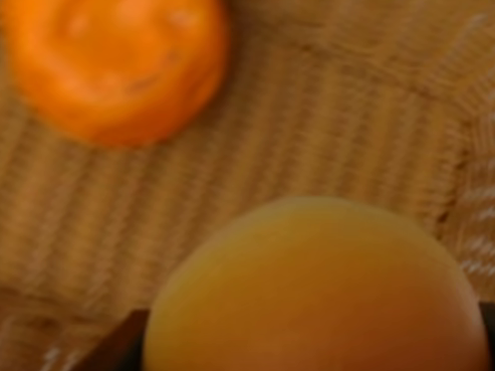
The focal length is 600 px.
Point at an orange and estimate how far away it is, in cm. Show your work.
Position in the image: (115, 24)
Edge pixels: (6, 42), (228, 42)
Apparent size = 228 - 6 = 222 px
Real size ~ 6.9 cm
Distance from the camera = focal length * real size / apparent size = 600 * 6.9 / 222 = 18.6 cm
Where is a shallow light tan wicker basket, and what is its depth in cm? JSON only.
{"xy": [414, 78], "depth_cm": 25.9}
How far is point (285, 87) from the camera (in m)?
0.25
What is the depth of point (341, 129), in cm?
25.7
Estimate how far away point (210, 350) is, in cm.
8.9
